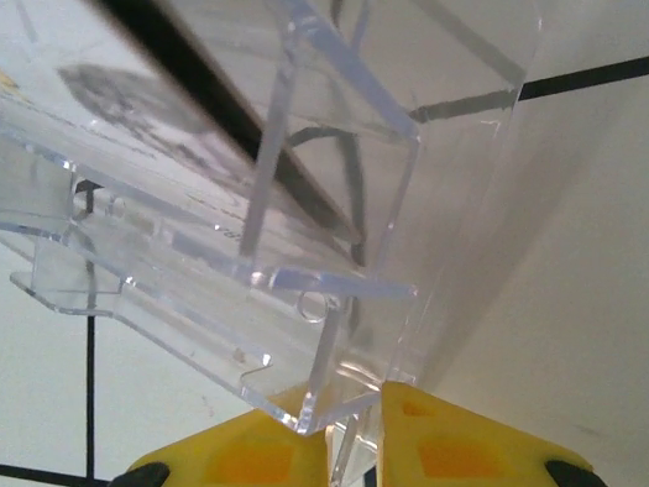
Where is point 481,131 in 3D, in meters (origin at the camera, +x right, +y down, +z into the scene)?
(0.036, -0.026, 0.110)

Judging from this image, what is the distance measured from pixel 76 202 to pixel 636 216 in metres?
0.17

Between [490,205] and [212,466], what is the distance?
7.9 centimetres

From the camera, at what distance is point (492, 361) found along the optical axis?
108mm

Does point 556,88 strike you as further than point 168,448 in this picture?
Yes

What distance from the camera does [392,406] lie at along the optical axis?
0.08m

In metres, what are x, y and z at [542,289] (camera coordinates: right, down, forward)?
(0.047, 0.010, 0.104)

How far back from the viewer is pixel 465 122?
0.366 ft

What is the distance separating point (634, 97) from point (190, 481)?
0.11m

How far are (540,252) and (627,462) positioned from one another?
0.04 metres

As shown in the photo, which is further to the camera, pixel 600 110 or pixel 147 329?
pixel 147 329

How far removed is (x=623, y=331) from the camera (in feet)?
0.32

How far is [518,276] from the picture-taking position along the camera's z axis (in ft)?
0.35

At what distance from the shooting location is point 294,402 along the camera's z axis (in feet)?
0.27

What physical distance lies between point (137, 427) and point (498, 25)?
0.500ft

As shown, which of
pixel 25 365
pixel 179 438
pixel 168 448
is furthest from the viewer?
pixel 25 365

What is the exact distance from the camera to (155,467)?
0.212 feet

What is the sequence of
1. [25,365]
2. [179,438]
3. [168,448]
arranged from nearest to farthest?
[168,448]
[179,438]
[25,365]

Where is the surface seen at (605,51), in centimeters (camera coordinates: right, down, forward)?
(6.0, -4.1, 10.1)

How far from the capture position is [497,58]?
11.0 cm

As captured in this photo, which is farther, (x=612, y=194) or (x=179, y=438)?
(x=179, y=438)

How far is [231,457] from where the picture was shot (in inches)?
2.82
